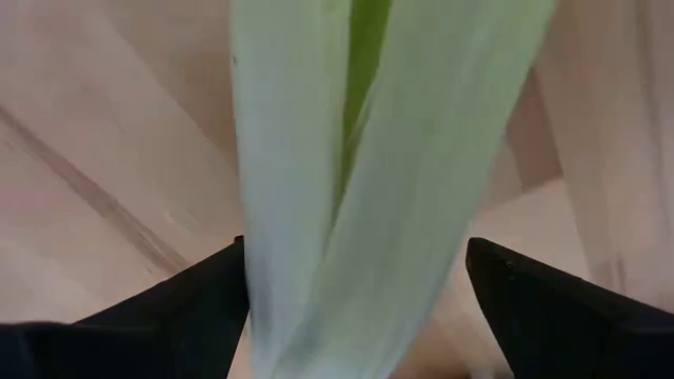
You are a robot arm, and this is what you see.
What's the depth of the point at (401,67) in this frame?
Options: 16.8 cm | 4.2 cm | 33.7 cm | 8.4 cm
8.4 cm
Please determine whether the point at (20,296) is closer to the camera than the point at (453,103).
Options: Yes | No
No
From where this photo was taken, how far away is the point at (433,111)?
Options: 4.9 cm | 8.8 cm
8.8 cm
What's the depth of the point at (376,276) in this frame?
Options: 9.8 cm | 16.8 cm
9.8 cm
